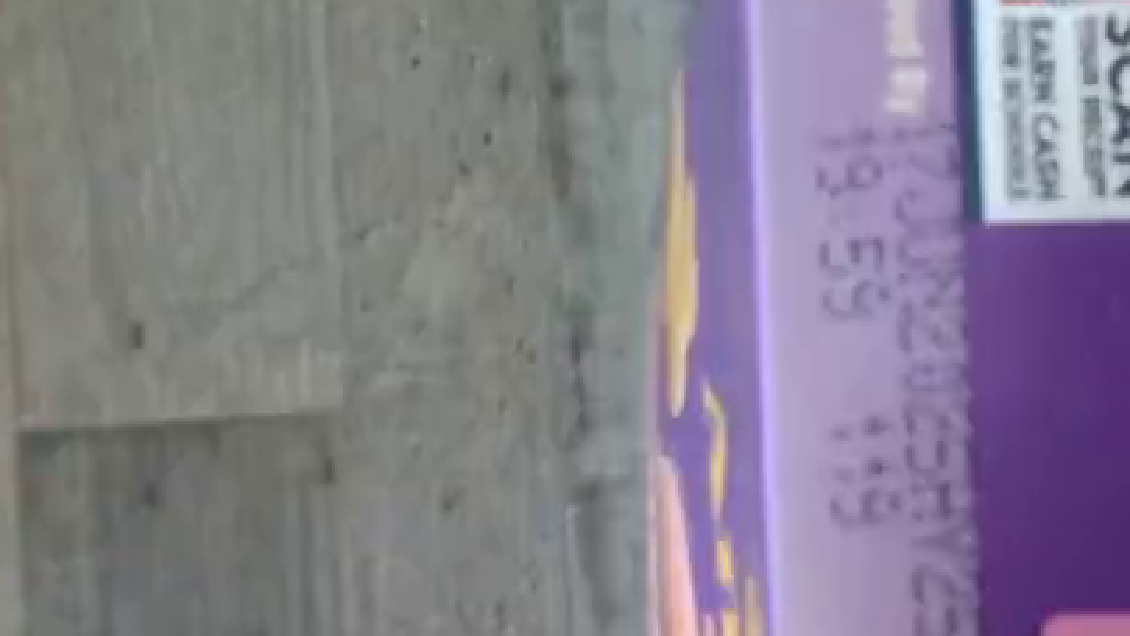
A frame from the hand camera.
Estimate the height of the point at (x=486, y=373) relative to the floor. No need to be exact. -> 0.00 metres
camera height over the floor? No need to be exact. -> 0.45 metres
